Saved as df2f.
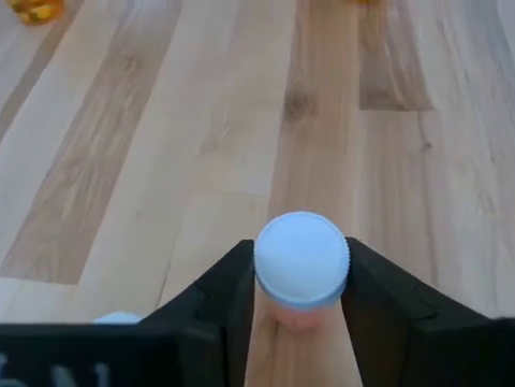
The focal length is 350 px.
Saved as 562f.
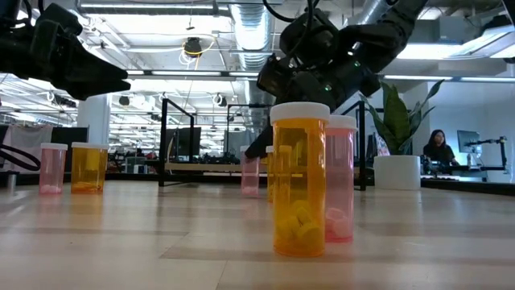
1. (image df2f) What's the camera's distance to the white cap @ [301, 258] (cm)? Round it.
From where the picture was taken, the white cap @ [301, 258] is about 9 cm away.
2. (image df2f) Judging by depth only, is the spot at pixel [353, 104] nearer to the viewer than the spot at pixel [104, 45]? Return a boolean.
true
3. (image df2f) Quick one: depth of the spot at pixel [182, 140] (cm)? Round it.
The estimated depth of the spot at pixel [182, 140] from the camera is 20 cm.
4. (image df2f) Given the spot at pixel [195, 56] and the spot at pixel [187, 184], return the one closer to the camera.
Looking at the spot at pixel [195, 56] and the spot at pixel [187, 184], the camera sits closer to the spot at pixel [187, 184].
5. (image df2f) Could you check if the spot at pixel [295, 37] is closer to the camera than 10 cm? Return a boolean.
false
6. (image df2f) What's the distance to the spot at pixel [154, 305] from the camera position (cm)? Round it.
The spot at pixel [154, 305] is at a depth of 15 cm.
